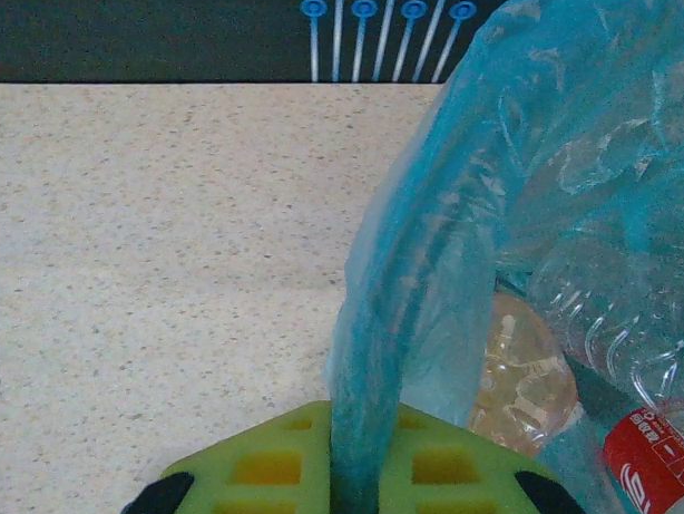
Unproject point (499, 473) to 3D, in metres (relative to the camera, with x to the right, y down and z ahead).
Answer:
(0.023, 0.031, 0.062)

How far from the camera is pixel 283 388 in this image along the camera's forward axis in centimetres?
33.9

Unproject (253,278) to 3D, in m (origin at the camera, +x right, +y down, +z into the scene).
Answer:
(-0.072, 0.017, 0.357)

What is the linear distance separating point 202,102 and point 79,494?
32.7 cm

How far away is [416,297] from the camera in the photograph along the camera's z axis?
77 mm

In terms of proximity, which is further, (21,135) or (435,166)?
(21,135)

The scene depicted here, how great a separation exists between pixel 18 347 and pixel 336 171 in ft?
0.949

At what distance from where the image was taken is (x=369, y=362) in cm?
7.4

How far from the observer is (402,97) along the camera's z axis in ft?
1.312

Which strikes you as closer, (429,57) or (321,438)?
(321,438)

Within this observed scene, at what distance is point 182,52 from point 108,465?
1.069 feet

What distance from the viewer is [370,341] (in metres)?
0.074

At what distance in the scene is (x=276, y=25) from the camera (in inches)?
13.04

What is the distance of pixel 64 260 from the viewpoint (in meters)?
0.352

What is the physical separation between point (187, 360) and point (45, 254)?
14.6 cm

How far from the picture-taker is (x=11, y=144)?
0.371 meters

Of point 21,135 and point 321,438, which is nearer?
point 321,438

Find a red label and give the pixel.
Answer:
(647, 445)
